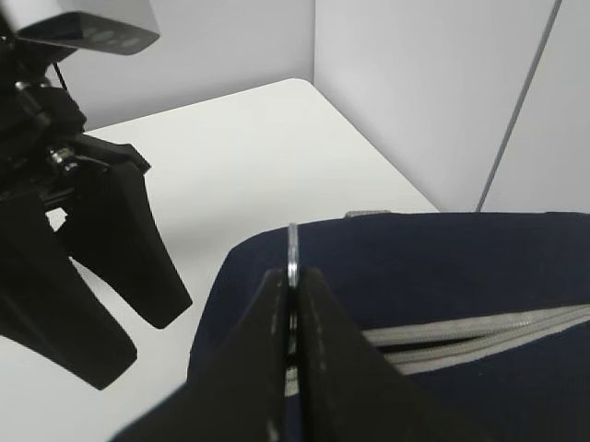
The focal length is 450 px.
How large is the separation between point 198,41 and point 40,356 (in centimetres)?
48.5

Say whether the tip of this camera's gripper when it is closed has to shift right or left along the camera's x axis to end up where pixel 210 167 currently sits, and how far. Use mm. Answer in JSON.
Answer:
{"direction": "left", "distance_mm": 118}

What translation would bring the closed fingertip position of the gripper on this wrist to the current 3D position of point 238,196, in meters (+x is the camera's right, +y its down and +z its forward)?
(-0.074, -0.035, 0.453)

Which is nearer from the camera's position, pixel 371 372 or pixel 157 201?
pixel 371 372

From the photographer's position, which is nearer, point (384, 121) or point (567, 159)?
point (567, 159)

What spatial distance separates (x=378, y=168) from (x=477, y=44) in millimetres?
217

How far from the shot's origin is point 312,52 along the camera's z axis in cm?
78.2

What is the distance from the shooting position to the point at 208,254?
1.650ft

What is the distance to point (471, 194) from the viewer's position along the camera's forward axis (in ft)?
1.574

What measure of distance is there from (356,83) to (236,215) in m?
0.268

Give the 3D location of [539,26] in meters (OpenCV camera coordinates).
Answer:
(0.186, -0.137, 0.350)

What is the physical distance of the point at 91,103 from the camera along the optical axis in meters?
0.695

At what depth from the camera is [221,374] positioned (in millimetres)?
72

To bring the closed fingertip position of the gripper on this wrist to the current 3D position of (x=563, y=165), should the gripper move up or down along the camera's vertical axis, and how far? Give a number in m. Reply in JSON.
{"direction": "up", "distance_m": 0.057}

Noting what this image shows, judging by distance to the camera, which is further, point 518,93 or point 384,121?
point 384,121

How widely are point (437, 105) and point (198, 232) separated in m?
0.305

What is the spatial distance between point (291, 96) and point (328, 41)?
0.106 m

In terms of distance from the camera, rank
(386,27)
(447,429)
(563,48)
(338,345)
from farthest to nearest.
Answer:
(386,27) → (563,48) → (338,345) → (447,429)

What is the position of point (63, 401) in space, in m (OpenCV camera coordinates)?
(-0.199, 0.168, 0.387)

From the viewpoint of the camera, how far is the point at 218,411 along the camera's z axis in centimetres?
6.2

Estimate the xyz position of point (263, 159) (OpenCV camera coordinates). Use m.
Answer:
(-0.047, -0.062, 0.629)

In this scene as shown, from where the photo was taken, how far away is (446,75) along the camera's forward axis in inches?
18.37

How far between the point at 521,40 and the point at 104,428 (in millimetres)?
461

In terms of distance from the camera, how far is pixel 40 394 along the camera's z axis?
1.287 ft

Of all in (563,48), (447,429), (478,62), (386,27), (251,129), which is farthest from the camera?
(251,129)

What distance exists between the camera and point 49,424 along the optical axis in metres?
0.373

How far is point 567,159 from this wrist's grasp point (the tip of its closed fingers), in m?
0.328
